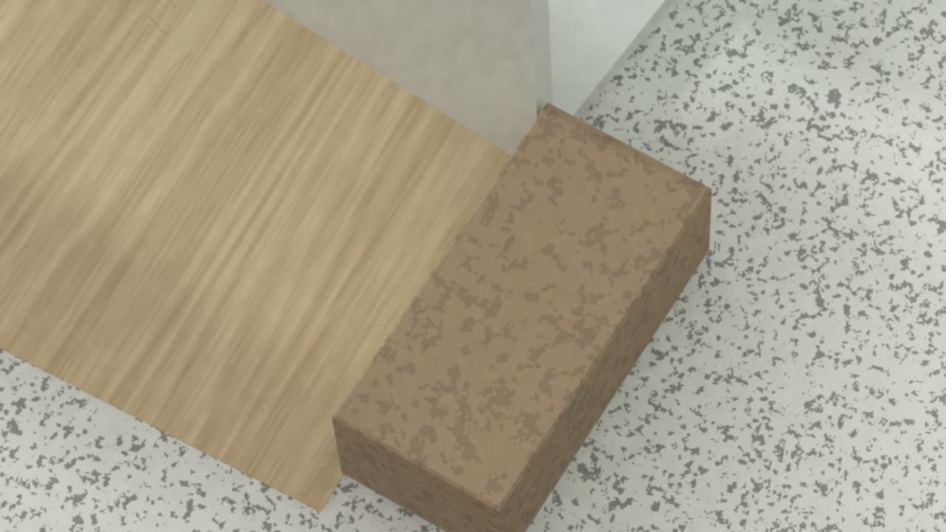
How far away does the spot at pixel (597, 217) sit from the point where this was shot? 36.9 in
The spot at pixel (556, 462) is how far from the camera? 36.8 in
Can you tell how far the box @ (524, 329) is from the camera? 36.4 in
